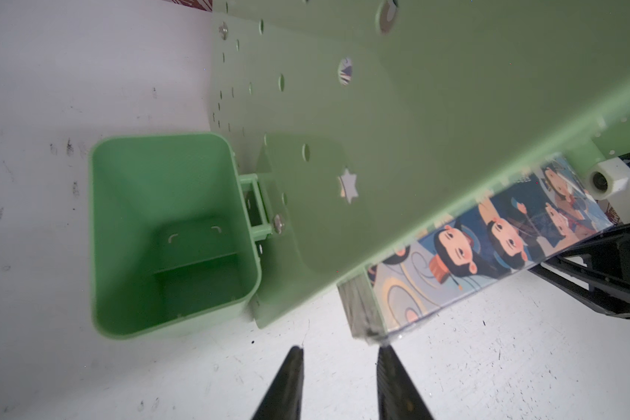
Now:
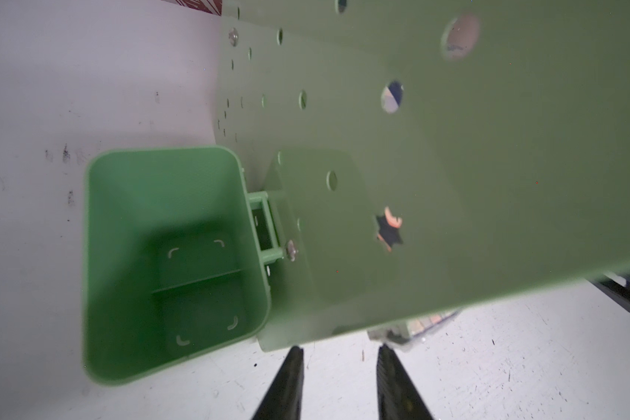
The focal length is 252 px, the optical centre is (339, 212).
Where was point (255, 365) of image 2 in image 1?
[253, 342]
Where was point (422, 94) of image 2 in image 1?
[364, 67]
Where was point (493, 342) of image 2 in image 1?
[484, 322]
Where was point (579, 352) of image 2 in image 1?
[570, 333]
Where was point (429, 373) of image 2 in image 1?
[421, 351]
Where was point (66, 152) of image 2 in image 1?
[69, 145]
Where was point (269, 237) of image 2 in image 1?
[259, 216]
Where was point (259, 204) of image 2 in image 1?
[249, 186]
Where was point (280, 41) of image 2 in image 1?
[262, 31]
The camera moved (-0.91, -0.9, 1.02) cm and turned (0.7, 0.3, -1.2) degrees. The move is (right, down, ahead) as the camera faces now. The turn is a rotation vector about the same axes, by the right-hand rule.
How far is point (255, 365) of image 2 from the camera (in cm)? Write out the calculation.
Same point in image 1: (253, 342)
Lens distortion: small, but non-square pixels can throw off triangulation
Depth by eye: about 18.6 cm
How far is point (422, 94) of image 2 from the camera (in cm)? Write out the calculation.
Same point in image 1: (364, 67)
Lens distortion: small, but non-square pixels can throw off triangulation
Depth by eye: about 4.5 cm
